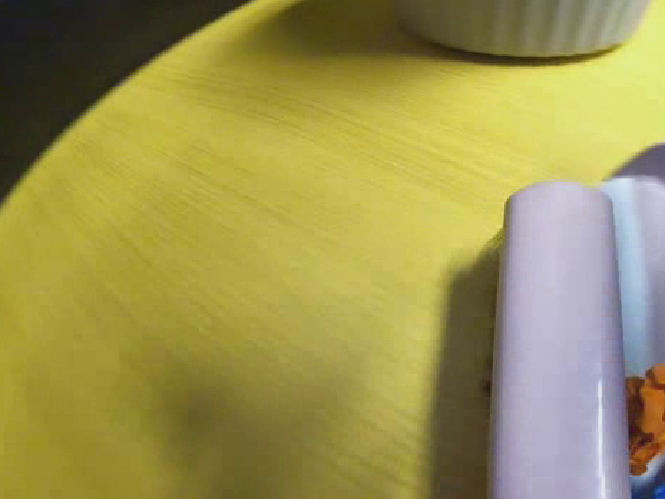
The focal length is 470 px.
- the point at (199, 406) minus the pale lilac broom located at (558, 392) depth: 7.4 cm.
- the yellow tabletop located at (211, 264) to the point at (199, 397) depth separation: 3.1 cm.
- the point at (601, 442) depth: 8.7 cm.
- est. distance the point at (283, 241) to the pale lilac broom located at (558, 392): 13.5 cm.
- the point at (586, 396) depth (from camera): 9.5 cm.
